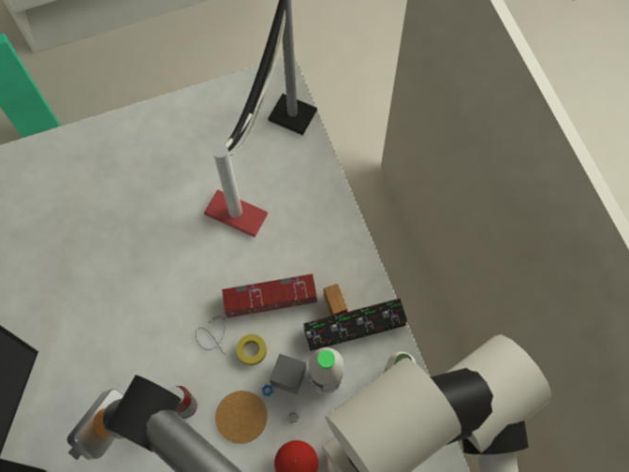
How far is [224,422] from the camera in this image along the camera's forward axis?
1.425 meters

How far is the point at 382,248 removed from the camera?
2366 mm

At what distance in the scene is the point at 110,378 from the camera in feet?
4.794

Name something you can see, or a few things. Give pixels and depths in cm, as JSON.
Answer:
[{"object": "box", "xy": [270, 295], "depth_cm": 147.9}, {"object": "block", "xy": [287, 374], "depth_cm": 141.0}]

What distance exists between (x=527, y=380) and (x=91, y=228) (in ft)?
3.173

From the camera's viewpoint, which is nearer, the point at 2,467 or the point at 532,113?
the point at 532,113

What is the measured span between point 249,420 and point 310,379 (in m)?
0.136

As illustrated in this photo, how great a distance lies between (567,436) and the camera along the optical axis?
64.98 inches

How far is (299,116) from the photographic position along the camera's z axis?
1.654 metres

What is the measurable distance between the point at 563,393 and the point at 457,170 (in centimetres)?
54.1

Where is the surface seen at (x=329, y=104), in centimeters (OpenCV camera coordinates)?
(5.1, -43.7, 255.8)

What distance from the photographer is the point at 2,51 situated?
2097mm

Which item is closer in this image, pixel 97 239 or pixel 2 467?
pixel 2 467

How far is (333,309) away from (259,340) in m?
0.153

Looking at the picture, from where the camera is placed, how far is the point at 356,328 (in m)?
1.455

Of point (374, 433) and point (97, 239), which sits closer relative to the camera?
point (374, 433)

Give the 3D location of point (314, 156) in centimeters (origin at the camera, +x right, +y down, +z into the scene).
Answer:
(-0.1, -16.8, 163.5)

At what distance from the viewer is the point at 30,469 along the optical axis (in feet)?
4.563
